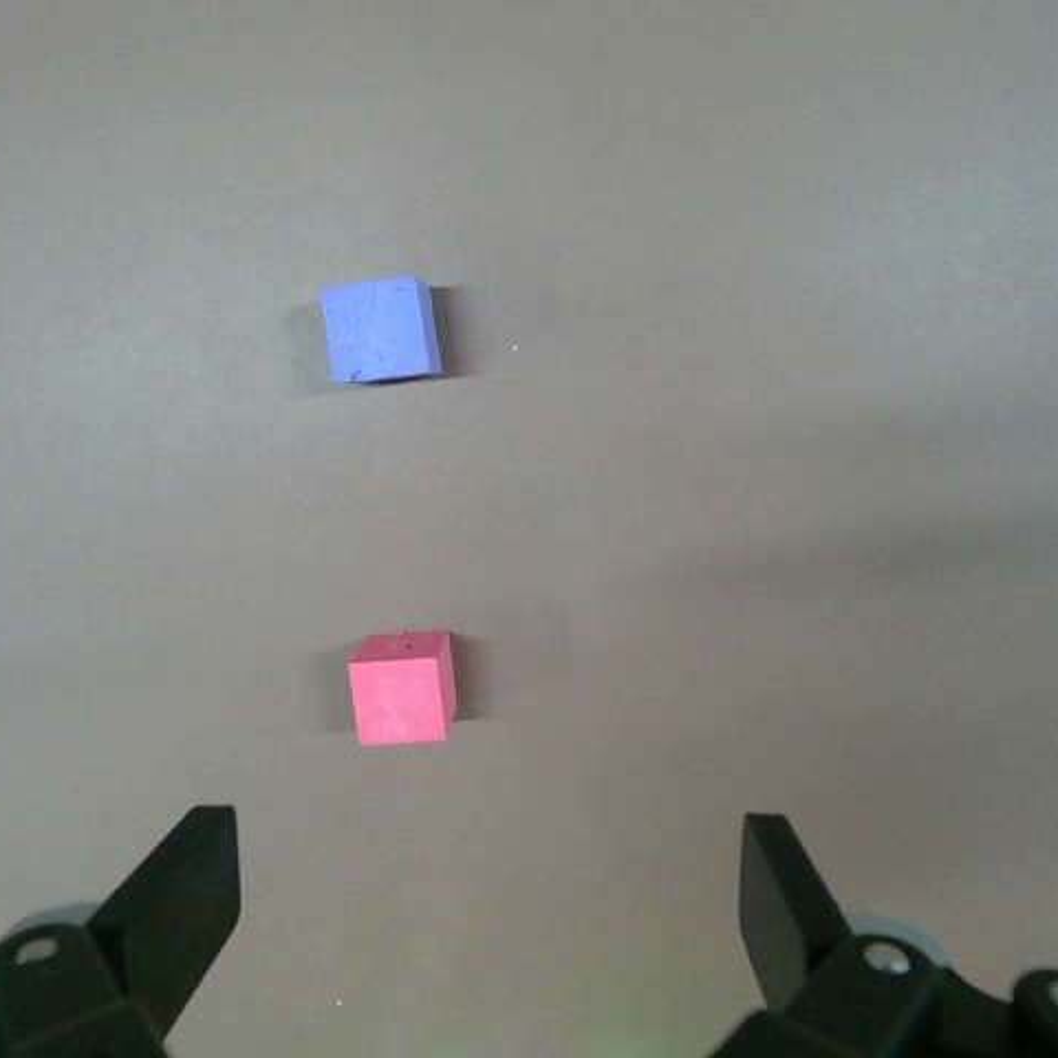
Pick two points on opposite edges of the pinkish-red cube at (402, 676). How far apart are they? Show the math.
Real span: about 7.9 cm
Edge pixels: (398, 632), (408, 744)
Apparent span = sqrt((408 - 398)^2 + (744 - 632)^2) = 112 px
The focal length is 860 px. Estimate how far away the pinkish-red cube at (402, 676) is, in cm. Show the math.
Distance from the camera = focal length * real span / apparent span = 860 * 7.9 / 112 = 60.7 cm
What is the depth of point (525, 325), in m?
0.582
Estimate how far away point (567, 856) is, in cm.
65.5
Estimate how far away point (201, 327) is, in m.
0.587
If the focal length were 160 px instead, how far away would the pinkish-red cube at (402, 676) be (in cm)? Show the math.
Distance from the camera = focal length * real span / apparent span = 160 * 7.9 / 112 = 11.3 cm
